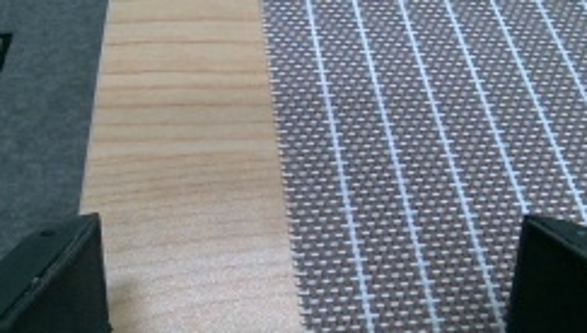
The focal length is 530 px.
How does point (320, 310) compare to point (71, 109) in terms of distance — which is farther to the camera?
point (71, 109)

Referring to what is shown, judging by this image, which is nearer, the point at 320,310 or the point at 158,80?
the point at 320,310

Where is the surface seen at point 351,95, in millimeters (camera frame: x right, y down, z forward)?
(14, -17, 131)

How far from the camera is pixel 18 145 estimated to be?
0.908 m

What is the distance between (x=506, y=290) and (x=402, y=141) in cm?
4.0

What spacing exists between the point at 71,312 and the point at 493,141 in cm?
9.9

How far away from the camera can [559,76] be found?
13.8 cm

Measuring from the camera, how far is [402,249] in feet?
0.358

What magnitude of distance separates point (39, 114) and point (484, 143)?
0.973 m

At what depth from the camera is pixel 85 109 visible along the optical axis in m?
0.958

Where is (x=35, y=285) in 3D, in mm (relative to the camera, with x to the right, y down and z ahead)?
(-34, 16, 67)

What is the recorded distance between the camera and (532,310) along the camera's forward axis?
85 millimetres

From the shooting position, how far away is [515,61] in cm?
14.0

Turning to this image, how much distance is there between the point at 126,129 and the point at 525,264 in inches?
3.50

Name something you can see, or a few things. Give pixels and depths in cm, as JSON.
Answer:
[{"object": "mat", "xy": [477, 143], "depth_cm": 12.5}]

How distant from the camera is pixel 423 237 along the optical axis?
0.364 ft

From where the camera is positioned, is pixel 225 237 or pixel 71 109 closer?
pixel 225 237

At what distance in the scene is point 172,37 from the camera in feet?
0.459
